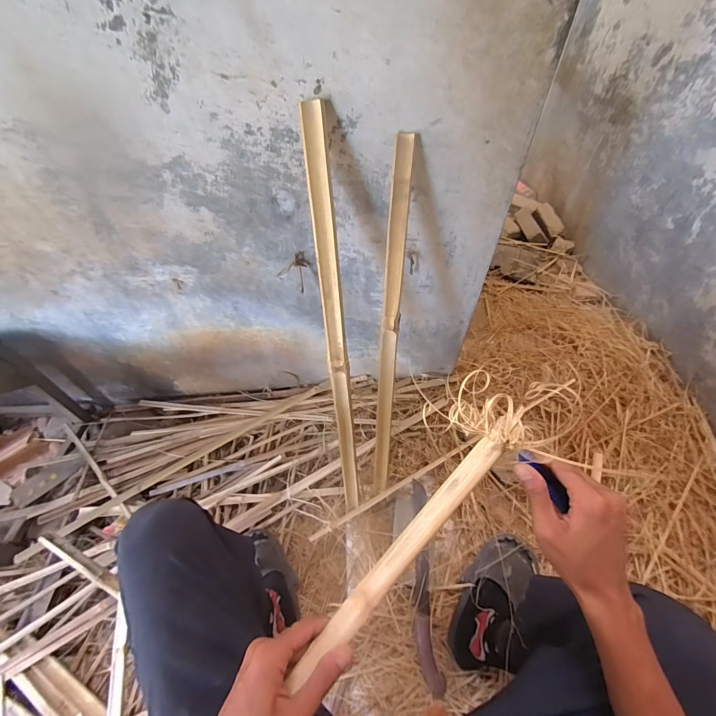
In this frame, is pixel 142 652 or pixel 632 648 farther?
pixel 142 652

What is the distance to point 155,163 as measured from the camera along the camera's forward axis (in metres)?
0.564

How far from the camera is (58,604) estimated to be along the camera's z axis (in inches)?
30.56

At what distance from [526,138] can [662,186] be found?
0.857m

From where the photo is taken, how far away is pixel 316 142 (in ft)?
1.690

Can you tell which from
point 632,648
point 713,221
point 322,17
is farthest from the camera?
point 713,221

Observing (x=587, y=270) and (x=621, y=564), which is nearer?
(x=621, y=564)

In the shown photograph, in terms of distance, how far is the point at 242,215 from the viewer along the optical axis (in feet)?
2.111

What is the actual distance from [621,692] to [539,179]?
195.8cm

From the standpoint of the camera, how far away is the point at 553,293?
1.356m

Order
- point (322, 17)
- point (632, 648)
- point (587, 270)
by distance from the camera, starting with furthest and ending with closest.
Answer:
1. point (587, 270)
2. point (322, 17)
3. point (632, 648)

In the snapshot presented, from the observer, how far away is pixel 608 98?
1251 millimetres

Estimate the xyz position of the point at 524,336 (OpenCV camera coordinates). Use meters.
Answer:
(0.611, -0.080, 1.249)

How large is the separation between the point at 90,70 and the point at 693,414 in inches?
59.82

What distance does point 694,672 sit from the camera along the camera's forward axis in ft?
1.183

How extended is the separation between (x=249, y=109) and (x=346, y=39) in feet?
0.542

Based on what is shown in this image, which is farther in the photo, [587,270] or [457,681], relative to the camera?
[587,270]

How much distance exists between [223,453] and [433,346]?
2.295 ft

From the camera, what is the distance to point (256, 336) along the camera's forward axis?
0.918m

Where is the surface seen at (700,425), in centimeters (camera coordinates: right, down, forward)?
(95.2, 18.9, 94.7)

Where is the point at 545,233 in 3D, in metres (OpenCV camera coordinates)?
(0.843, -0.557, 1.529)

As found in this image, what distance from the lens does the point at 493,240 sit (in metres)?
0.712

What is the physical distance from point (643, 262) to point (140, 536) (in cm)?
153.4
